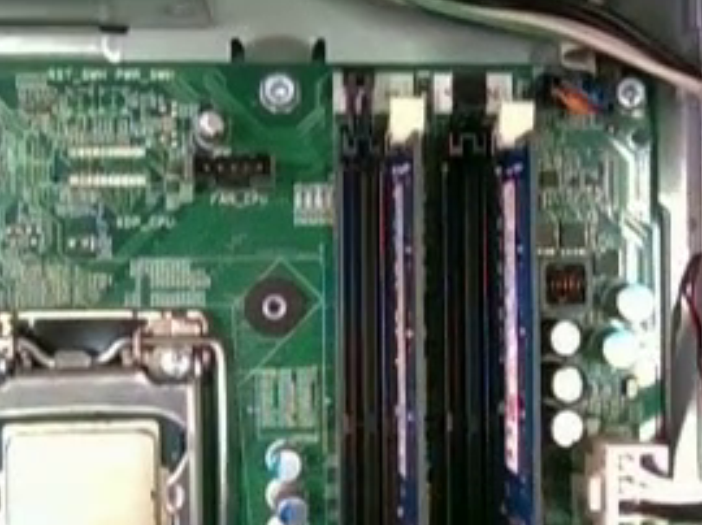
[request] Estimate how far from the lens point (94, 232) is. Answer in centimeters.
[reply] About 20.7 centimeters.
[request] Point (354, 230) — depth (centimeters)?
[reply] About 20.6 centimeters.
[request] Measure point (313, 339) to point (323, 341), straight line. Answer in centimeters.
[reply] About 0.2 centimeters.
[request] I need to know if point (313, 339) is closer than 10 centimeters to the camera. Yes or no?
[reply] No.
